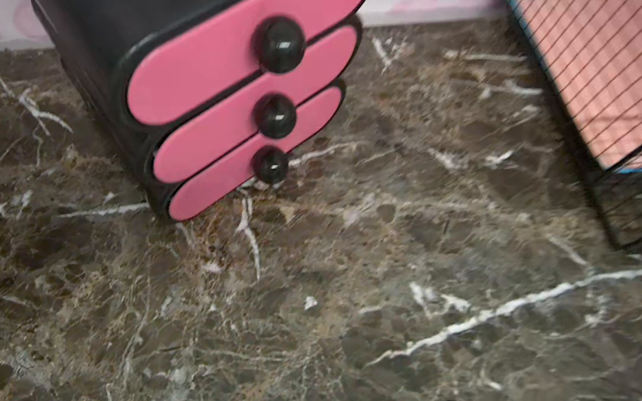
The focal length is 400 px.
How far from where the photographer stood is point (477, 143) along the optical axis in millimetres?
416

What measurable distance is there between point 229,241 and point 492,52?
0.344m

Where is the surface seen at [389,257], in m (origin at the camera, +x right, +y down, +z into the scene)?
(0.052, 0.044, 0.348)

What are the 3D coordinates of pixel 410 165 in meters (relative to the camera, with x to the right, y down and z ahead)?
(0.077, -0.030, 0.393)

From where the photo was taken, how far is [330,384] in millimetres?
297

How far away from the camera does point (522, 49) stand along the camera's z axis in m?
0.480

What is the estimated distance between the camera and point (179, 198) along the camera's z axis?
0.949 ft

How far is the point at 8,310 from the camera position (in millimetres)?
275

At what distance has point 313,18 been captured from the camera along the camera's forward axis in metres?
0.248

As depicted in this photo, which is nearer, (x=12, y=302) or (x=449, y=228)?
(x=12, y=302)

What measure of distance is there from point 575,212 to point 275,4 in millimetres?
314

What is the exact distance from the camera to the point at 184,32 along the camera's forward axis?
0.603 feet

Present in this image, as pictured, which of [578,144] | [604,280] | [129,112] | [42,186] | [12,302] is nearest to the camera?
[129,112]

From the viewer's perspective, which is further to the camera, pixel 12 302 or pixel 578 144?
pixel 578 144

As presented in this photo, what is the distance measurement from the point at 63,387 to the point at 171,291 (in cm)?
10.0

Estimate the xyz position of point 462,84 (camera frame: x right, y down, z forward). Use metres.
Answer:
(0.138, -0.111, 0.448)

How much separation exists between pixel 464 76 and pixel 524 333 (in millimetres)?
243

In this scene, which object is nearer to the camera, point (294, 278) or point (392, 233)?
point (294, 278)

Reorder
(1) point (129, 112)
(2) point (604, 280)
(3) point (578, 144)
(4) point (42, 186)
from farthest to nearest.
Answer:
(3) point (578, 144), (2) point (604, 280), (4) point (42, 186), (1) point (129, 112)

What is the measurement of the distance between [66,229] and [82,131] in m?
0.101

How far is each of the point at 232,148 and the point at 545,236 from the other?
0.269m

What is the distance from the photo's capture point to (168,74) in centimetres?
19.4

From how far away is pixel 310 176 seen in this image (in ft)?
1.221
